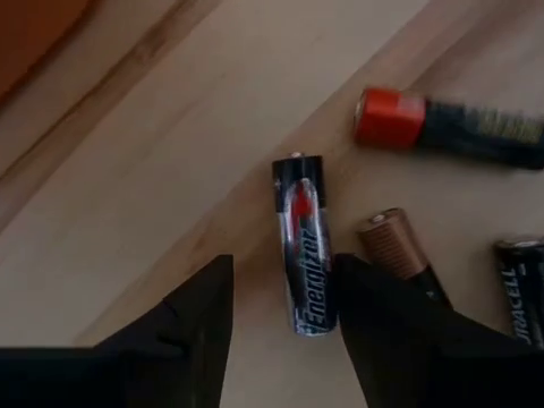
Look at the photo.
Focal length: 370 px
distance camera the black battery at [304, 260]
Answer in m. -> about 0.103 m
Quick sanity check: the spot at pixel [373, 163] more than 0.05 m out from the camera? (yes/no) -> yes
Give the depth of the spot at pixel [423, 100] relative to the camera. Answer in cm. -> about 10.1 cm
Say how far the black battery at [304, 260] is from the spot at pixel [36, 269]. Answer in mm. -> about 91 mm
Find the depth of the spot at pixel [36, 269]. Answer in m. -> about 0.119 m
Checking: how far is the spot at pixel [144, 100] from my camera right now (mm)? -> about 116 mm
